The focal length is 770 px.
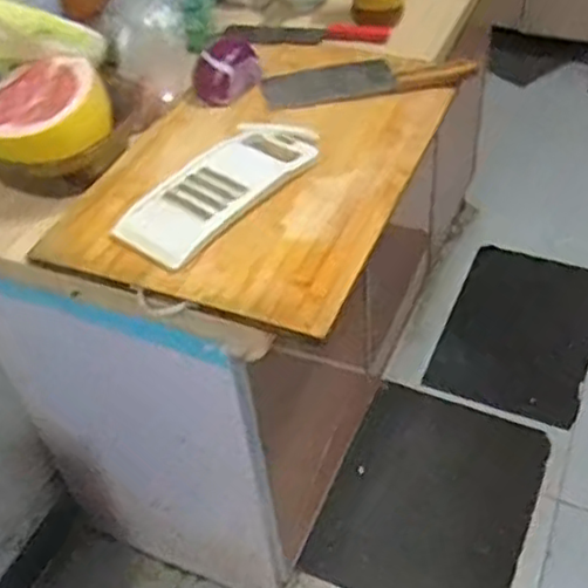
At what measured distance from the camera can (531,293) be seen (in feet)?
6.097

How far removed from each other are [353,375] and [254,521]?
0.545m

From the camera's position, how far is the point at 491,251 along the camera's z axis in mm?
1914

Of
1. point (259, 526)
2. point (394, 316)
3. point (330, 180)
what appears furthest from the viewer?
point (394, 316)

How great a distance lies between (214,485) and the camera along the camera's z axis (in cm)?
108.8

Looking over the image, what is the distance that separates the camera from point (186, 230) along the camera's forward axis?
854 millimetres

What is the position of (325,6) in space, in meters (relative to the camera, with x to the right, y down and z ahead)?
(0.053, -0.488, 1.300)

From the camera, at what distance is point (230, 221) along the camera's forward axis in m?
0.866

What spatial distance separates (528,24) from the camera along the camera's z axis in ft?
8.099

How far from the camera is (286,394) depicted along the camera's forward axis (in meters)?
1.524

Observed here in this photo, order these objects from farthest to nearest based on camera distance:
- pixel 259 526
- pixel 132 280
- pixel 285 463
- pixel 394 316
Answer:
pixel 394 316 → pixel 285 463 → pixel 259 526 → pixel 132 280

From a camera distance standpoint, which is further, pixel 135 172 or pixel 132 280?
pixel 135 172

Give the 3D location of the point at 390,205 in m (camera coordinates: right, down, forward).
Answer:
(0.114, -0.104, 0.899)

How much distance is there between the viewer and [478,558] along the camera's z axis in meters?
1.365

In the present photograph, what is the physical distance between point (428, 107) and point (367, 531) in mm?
785

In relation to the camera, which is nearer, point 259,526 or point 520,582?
point 259,526

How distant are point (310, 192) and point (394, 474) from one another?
30.34 inches

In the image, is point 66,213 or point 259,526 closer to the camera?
point 66,213

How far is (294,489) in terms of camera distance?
4.673ft

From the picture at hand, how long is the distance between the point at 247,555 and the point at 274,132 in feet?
2.158

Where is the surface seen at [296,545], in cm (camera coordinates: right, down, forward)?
(0.5, 44.6, 136.1)

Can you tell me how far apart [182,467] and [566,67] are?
191.1 cm

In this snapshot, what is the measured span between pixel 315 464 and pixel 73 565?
46.7 cm
